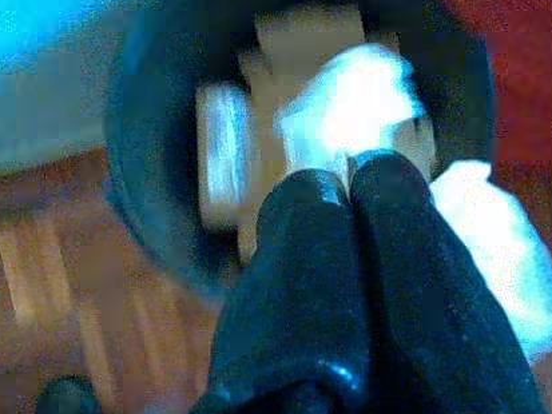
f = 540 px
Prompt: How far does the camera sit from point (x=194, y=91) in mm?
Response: The camera is 501 mm from point (x=194, y=91).

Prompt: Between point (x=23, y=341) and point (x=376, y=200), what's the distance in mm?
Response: ~721 mm

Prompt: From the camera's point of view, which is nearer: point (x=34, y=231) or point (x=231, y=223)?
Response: Pretty sure it's point (x=231, y=223).

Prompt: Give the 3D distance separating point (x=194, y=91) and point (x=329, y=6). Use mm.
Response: Straight line: 144 mm.

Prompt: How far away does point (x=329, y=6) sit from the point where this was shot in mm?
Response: I'd say 446 mm.

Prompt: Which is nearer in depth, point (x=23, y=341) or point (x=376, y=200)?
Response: Closer: point (x=376, y=200)

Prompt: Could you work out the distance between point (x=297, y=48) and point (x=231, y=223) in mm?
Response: 169 mm

